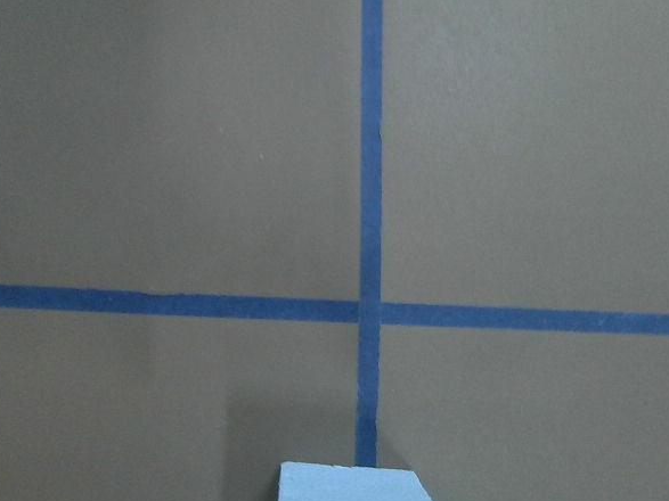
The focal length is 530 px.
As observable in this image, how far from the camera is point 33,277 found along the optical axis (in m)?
0.230

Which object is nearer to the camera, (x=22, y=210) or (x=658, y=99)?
(x=22, y=210)

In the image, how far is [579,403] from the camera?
0.242 m

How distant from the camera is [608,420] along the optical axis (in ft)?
0.797

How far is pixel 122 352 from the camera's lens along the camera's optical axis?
23.0cm

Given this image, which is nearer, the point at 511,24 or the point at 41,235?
the point at 41,235

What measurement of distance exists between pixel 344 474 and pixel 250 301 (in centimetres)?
8.4

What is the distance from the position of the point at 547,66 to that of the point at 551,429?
16.9 centimetres

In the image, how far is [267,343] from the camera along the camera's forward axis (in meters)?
0.235

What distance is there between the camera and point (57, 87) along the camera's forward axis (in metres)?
0.237

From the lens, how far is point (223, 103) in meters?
0.241

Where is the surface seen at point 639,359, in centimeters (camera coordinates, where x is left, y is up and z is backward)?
(-14.2, -5.1, -24.6)

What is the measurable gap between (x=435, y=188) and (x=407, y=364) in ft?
0.268

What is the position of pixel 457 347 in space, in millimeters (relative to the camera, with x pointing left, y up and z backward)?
(-56, -44, -240)

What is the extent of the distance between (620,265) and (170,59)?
0.229m

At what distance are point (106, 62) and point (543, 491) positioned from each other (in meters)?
0.277

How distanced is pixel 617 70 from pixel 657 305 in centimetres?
11.4

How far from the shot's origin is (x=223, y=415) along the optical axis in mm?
231

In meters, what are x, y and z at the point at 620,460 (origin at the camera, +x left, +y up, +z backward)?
(-0.131, -0.096, -0.242)

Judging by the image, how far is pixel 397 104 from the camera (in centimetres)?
24.6

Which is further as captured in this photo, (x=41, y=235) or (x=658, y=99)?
(x=658, y=99)
